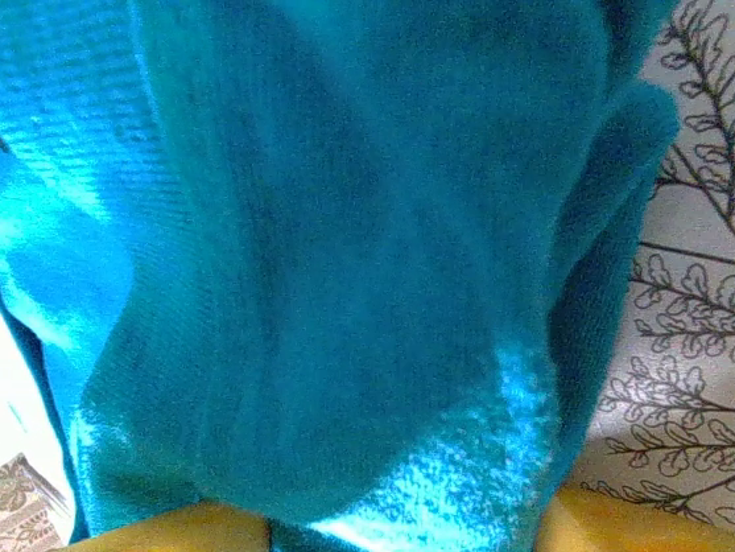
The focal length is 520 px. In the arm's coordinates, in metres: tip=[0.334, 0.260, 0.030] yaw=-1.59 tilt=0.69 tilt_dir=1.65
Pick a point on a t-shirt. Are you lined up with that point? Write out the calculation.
T-shirt: pixel (337, 264)
Spot straight below the gripper: (401, 512)
Error right in the picture ≈ -0.007 m
Error up in the picture ≈ 0.048 m
Picture right, in the arm's axes = (cos(yaw), sin(yaw)) = (cos(-1.59), sin(-1.59)) = (-0.019, -1.000)
Picture up, in the arm's axes = (-sin(yaw), cos(yaw)) = (1.000, -0.019)
Move = error right · picture right + error up · picture up = -0.007 · (-0.019, -1.000) + 0.048 · (1.000, -0.019) = (0.048, 0.006) m
Target = tip + move = (0.334, 0.260) + (0.048, 0.006) = (0.382, 0.266) m
Length of the move = √(0.048² + 0.006²) = 0.048 m
Lined up (within 0.02 m)? 0.048 ≥ 0.02, so no
